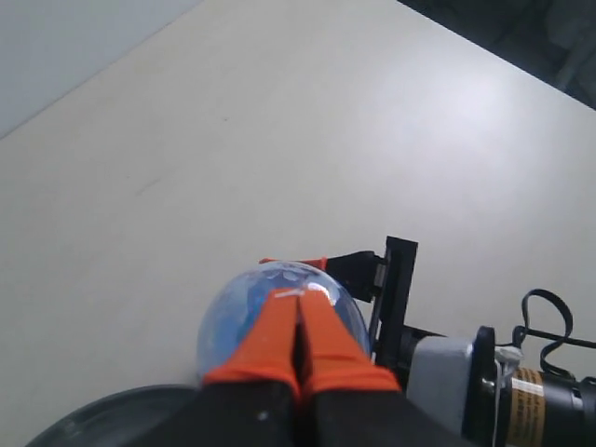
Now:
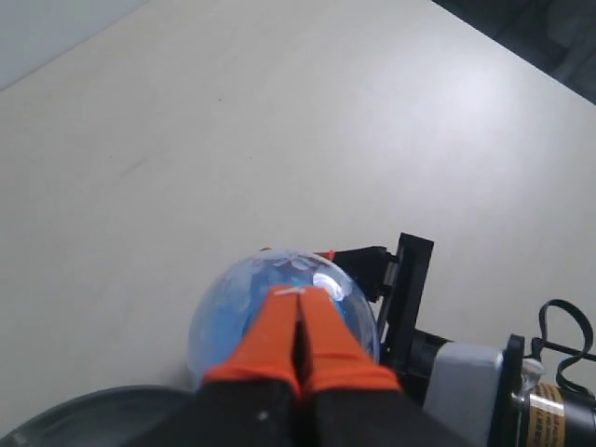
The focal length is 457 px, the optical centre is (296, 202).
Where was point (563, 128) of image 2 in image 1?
[560, 131]
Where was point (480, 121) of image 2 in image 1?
[479, 128]
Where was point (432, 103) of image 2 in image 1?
[432, 114]
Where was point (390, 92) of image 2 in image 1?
[392, 105]
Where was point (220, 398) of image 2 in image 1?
on the gripper
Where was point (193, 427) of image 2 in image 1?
on the gripper
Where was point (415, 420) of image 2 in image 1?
on the gripper
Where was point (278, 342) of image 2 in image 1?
on the gripper
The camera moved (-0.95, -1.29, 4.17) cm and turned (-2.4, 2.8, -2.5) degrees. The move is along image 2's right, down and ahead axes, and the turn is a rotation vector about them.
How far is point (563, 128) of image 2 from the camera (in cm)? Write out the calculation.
In image 1: (560, 131)
Lens distortion: small
Without the rotation = (560, 131) rotated by (2.4, -2.8, 2.5) degrees = (536, 124)
Shift in x = 536 - 563 = -27 px
Pixels from centre = 536 - 296 = 240 px
Depth = (focal length · move right - pixels from centre · move ahead) / shift = (457 · (-0.95) - 240 · 4.17) / (-27) = (-434.15 - 1000.8) / (-27) = -1434.95 / (-27) = 53.1 cm
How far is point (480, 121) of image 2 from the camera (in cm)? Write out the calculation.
In image 1: (479, 128)
Lens distortion: small
Without the rotation = (479, 128) rotated by (2.4, -2.8, 2.5) degrees = (458, 117)
Shift in x = 458 - 480 = -22 px
Pixels from centre = 458 - 296 = 162 px
Depth = (focal length · move right - pixels from centre · move ahead) / shift = (457 · (-0.95) - 162 · 4.17) / (-22) = (-434.15 - 675.54) / (-22) = -1109.69 / (-22) = 50.4 cm
